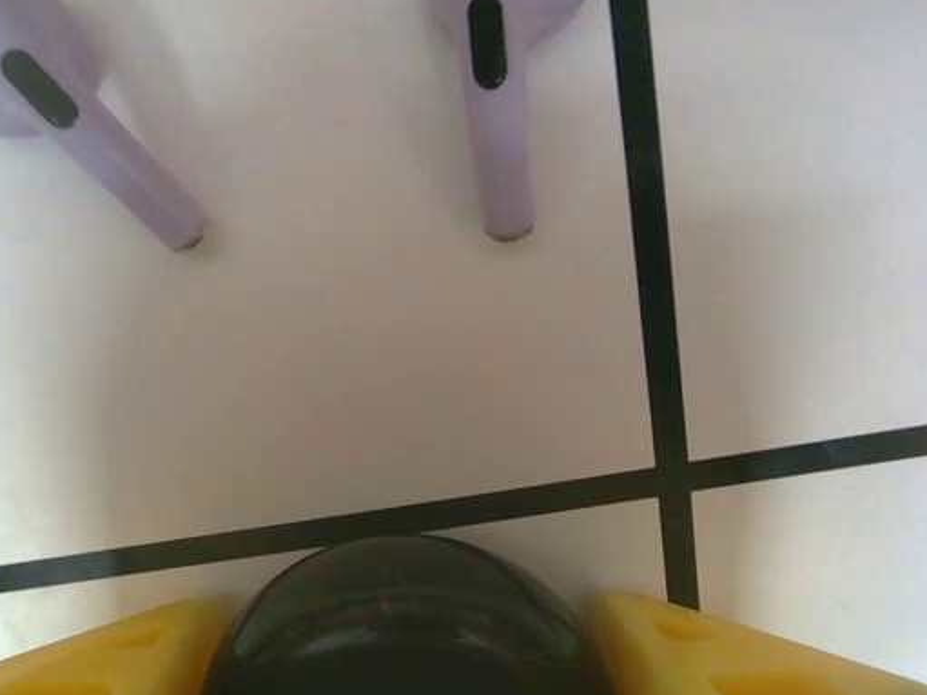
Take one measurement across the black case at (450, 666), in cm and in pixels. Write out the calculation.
Real size ≈ 4.5 cm
Opposite edges: (211, 666), (604, 666)
Size in the image = 604 - 211 = 393 px
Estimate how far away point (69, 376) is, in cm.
8.6
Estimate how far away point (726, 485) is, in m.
0.086
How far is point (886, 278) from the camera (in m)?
0.079
